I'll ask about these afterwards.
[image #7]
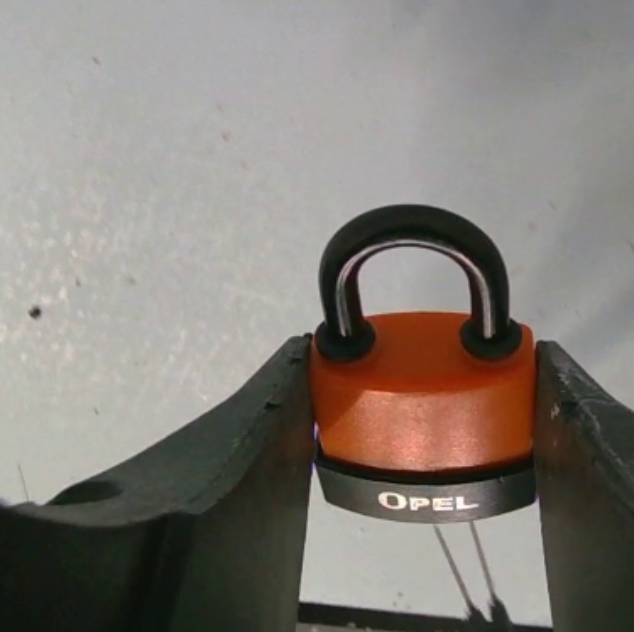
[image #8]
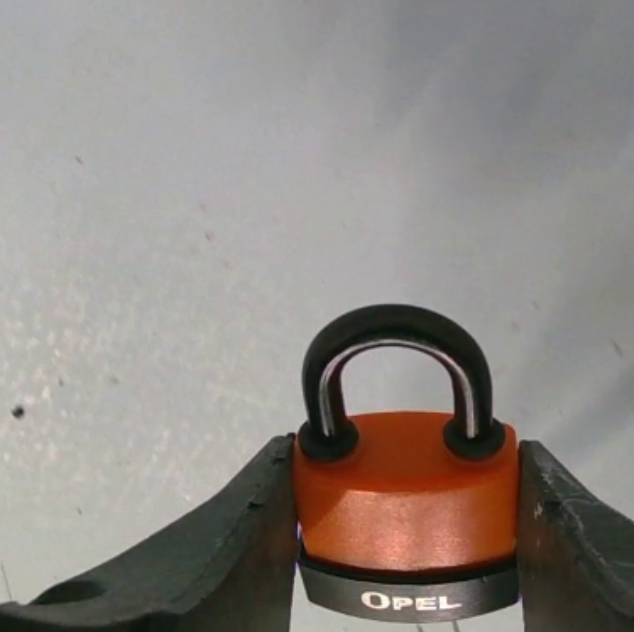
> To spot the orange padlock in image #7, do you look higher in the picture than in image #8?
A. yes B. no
A
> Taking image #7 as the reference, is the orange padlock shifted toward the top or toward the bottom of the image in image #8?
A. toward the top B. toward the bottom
B
